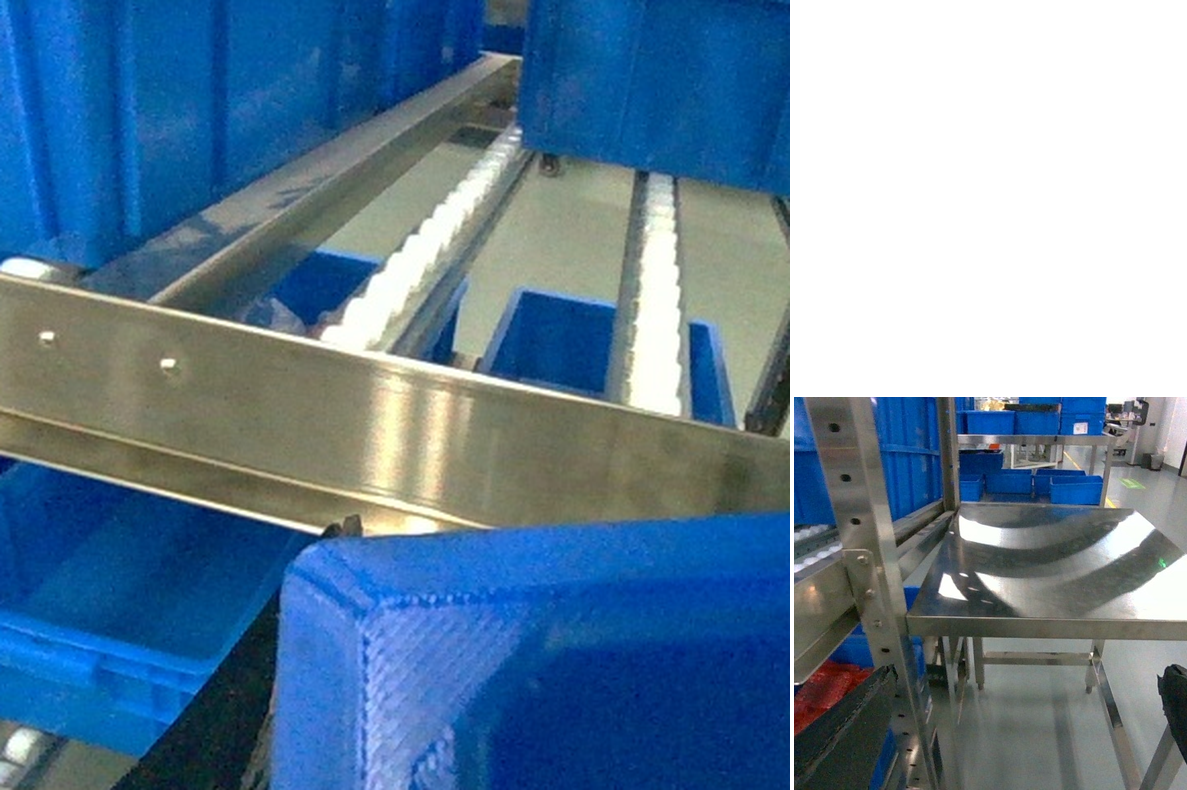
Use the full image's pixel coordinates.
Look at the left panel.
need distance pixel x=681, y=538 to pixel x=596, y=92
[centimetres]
70.8 centimetres
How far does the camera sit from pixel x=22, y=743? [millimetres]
789 millimetres
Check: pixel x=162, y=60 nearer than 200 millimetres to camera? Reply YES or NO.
NO
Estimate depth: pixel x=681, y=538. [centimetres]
7.2 centimetres
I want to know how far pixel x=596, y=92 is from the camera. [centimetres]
70.4 centimetres
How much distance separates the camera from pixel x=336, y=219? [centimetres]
55.1 centimetres
